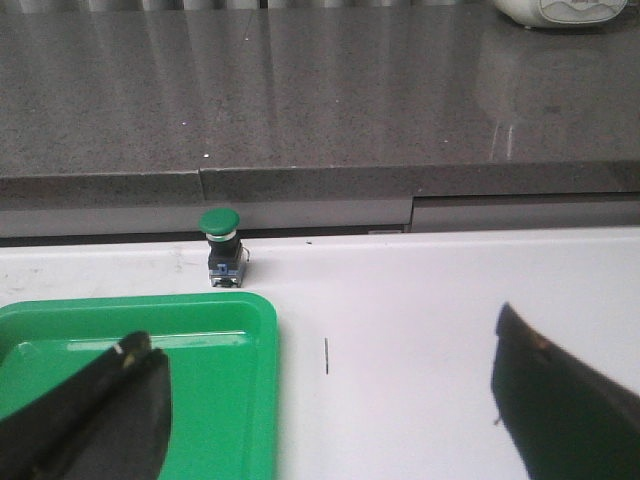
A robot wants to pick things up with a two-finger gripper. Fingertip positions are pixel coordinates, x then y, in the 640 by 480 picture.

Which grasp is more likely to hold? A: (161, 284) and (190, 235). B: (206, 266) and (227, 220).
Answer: B

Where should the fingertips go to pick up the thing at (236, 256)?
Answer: [[192, 249], [253, 238]]

